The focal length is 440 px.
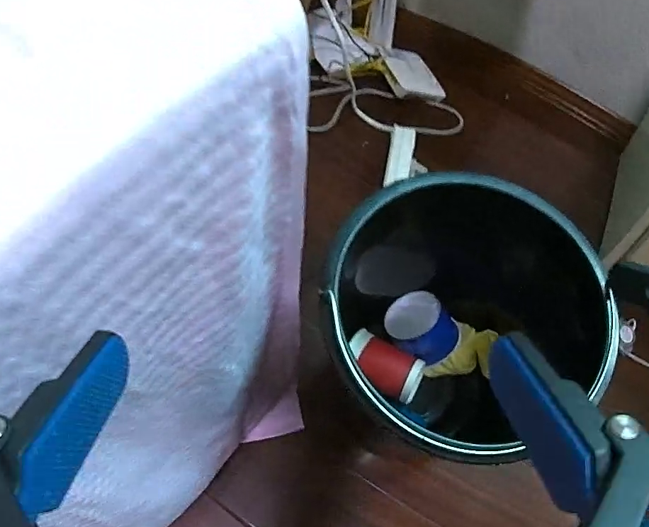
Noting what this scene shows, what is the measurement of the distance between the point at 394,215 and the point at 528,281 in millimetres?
162

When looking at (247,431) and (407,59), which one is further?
(407,59)

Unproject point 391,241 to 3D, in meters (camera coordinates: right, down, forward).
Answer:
(0.063, -0.020, 0.402)

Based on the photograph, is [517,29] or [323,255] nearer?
[323,255]

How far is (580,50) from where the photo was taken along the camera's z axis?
2.214 ft

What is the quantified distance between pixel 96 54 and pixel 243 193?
0.273 ft

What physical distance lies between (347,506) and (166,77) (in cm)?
46.0

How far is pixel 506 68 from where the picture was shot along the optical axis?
2.611 ft

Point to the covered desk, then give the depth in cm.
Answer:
(34, 154), 9.9 cm

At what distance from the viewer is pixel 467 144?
0.734m

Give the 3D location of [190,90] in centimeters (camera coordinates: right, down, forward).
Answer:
(-4.2, -5.4, 12.5)

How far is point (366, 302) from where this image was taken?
0.464 metres

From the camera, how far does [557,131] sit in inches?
30.63

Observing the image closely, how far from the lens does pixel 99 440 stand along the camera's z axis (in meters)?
0.182

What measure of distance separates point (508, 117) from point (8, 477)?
2.993ft

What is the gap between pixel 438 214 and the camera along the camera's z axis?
0.392 m

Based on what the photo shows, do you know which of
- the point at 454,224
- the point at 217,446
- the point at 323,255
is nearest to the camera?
the point at 217,446

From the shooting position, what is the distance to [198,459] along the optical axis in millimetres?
335
